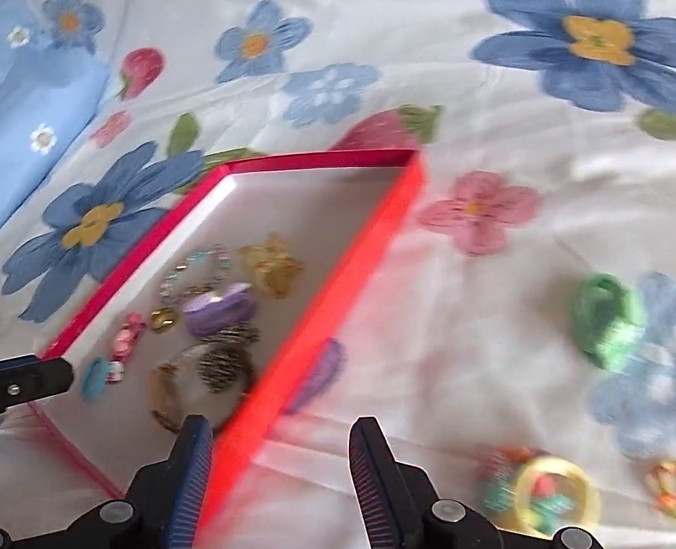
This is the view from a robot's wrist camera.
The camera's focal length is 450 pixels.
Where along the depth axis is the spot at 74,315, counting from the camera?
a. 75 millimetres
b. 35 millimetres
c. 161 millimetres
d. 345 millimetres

d

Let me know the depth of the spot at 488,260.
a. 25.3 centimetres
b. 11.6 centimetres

a

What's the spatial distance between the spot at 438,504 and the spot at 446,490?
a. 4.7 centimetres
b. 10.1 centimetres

b

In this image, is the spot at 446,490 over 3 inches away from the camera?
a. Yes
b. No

a

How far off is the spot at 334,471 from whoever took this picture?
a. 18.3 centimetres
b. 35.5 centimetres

a

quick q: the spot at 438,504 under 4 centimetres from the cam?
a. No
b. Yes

a

